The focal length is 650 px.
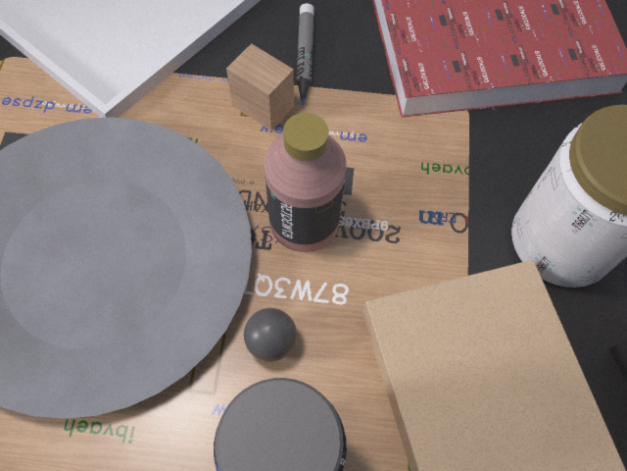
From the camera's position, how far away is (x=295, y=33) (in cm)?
63.6

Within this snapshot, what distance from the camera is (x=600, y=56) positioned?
23.32 inches

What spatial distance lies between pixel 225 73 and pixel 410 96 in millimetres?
176

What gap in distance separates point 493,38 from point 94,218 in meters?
0.389

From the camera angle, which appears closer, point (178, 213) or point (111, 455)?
point (111, 455)

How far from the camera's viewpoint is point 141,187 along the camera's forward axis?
0.555 m

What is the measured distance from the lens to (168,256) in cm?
52.9

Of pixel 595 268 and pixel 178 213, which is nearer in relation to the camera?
pixel 595 268

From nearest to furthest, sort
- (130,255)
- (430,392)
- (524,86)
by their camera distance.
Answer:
(430,392) → (130,255) → (524,86)

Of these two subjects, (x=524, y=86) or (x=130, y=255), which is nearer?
(x=130, y=255)

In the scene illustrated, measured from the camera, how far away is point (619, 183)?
1.354 ft

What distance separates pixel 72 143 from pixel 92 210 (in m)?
0.064

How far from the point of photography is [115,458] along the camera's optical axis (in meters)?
0.466

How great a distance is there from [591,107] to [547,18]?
3.67 inches

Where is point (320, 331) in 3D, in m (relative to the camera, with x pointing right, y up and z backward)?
(0.006, -0.075, -0.509)

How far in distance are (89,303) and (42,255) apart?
0.195 feet

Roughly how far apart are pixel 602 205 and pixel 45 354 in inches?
16.08

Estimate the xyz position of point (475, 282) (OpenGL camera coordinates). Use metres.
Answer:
(0.123, -0.035, -0.496)

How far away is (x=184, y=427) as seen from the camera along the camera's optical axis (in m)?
0.476

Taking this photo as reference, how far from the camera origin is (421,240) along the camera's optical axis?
54.4 cm

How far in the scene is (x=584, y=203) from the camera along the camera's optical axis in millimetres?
428

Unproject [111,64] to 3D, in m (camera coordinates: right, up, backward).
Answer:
(-0.190, 0.160, -0.611)

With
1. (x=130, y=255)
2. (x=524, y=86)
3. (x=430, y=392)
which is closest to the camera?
(x=430, y=392)
